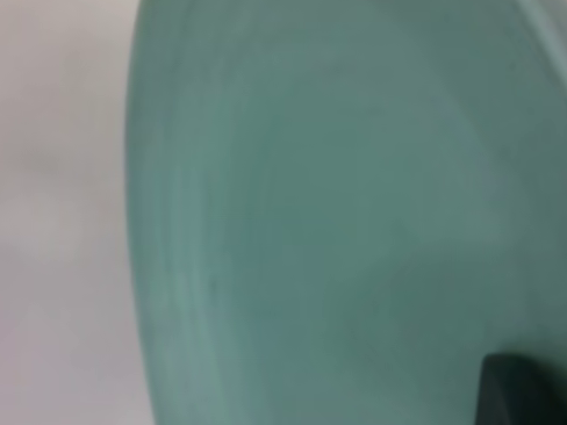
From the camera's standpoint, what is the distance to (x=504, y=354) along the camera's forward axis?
0.411ft

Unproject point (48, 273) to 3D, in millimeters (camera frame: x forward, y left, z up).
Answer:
(353, 118, -31)

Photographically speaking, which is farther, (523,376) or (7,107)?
(7,107)

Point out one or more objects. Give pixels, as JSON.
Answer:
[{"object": "plate", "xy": [352, 214]}]

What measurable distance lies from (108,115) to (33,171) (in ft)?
0.157

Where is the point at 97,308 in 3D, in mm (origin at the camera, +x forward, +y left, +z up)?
(349, 92, -48)

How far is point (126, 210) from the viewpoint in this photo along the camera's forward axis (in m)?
0.353

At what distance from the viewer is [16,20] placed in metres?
0.377

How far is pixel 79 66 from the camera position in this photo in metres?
0.370

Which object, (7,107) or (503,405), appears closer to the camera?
(503,405)

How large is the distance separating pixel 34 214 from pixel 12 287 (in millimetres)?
38

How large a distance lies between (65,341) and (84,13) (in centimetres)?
17.0

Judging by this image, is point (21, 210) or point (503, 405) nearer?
point (503, 405)

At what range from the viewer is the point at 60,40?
373 millimetres

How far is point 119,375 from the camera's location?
13.51 inches

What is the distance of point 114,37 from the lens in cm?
37.0

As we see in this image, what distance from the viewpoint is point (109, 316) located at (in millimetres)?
348

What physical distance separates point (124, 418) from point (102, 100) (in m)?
0.160
